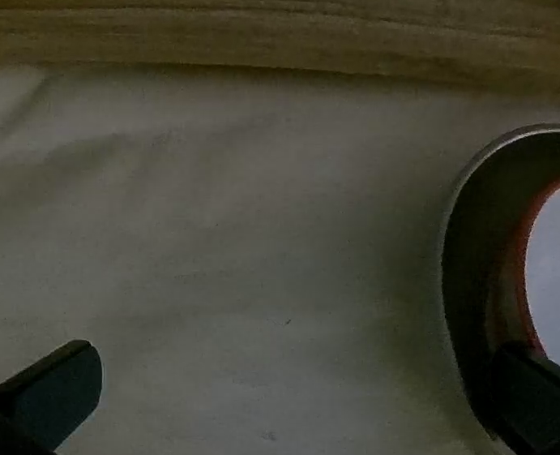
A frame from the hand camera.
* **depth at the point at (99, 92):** 19.7 cm
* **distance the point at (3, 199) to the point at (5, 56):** 4.5 cm
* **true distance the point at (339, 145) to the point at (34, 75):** 10.8 cm
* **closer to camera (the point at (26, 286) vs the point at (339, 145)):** the point at (26, 286)
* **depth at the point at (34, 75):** 19.5 cm
